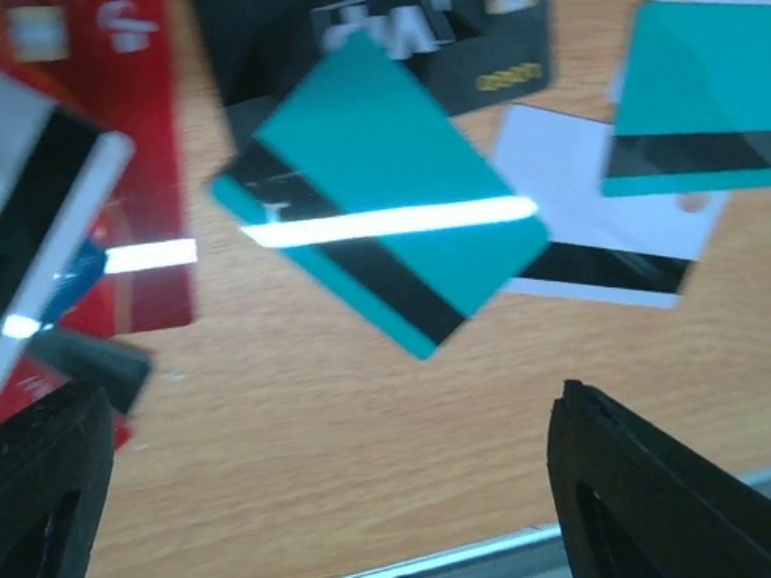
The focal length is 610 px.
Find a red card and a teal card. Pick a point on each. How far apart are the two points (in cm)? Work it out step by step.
Red card: at (78, 38), depth ~ 12.7 cm
Teal card: at (356, 181), depth ~ 15.5 cm
Offset in the image plane ~ 6.6 cm
Depth offset = 15.5 - 12.7 = 2.8 cm
Straight-line distance = sqrt(offset in the image plane**2 + depth offset**2) = sqrt(6.6**2 + 2.8**2) = 7.2 cm
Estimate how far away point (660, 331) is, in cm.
20.4
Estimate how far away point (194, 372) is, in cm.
16.5
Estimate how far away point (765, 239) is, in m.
0.200
